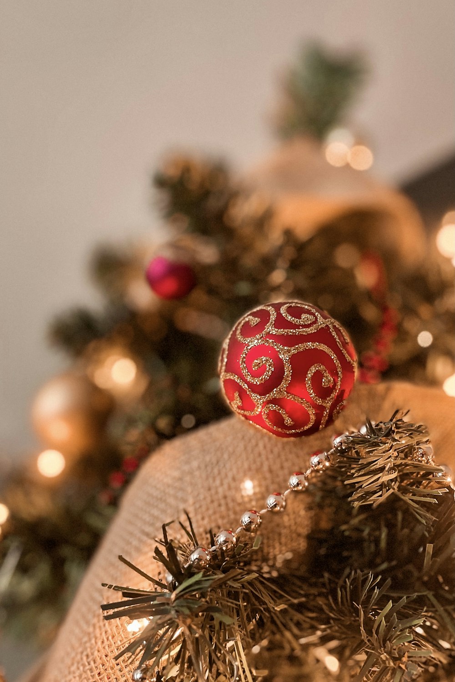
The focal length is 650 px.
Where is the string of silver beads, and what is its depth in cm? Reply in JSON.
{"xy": [279, 498], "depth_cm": 28.9}
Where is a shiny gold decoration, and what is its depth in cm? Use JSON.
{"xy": [70, 413], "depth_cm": 48.5}
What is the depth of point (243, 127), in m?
0.79
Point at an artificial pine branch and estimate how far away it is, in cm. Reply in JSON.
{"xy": [319, 91], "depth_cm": 63.7}
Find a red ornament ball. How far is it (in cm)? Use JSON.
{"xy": [288, 368], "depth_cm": 29.0}
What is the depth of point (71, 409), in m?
0.48
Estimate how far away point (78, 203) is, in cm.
76.4
